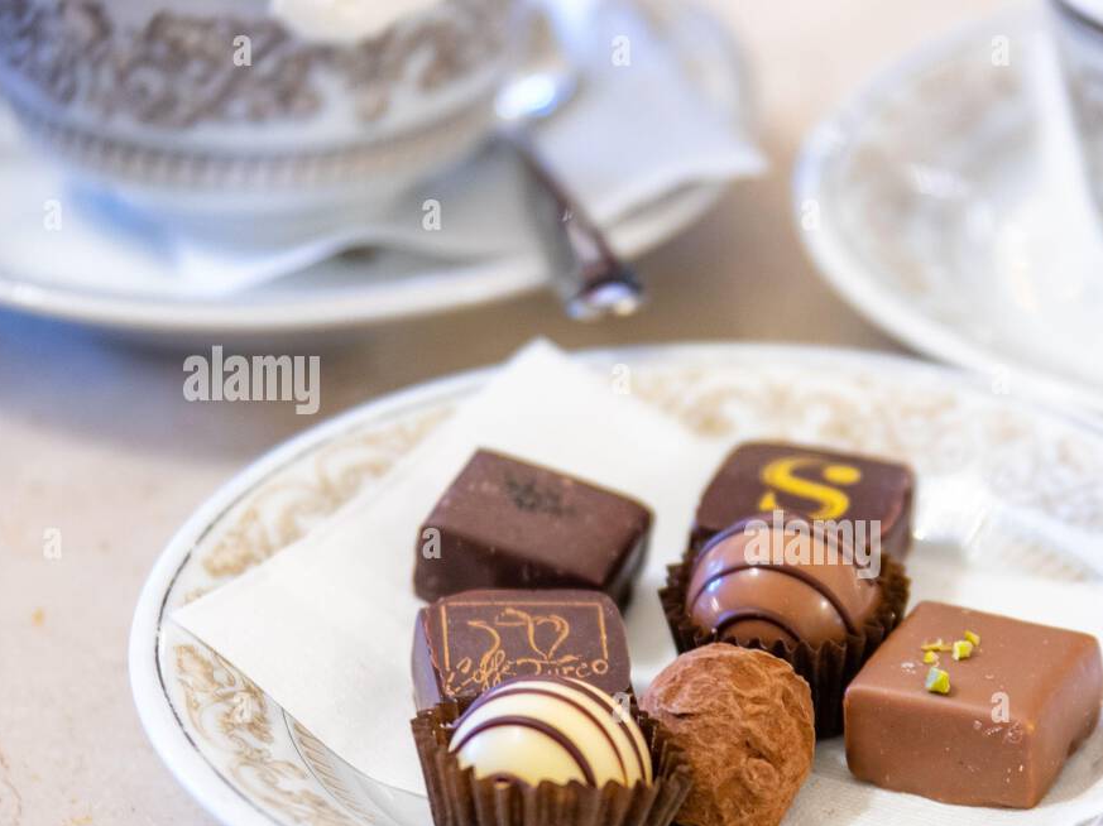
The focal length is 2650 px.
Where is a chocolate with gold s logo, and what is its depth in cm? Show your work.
Location: (810, 490)
Edges: (709, 484), (912, 496)
Size in the image = √((912 - 709)² + (496 - 484)²) = 203 px
Real size ≈ 3.0 cm
Depth = focal length × real size / size in the image = 2650 × 3.0 / 203 = 39.2 cm
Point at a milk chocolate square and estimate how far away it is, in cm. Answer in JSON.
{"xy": [976, 711], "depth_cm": 34.4}
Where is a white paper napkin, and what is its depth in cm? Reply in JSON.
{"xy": [833, 820], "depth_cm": 35.1}
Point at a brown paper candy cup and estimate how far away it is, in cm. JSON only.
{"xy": [548, 814], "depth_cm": 32.5}
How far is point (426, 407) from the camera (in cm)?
41.3
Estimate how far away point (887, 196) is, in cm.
49.0
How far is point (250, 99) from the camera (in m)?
0.432
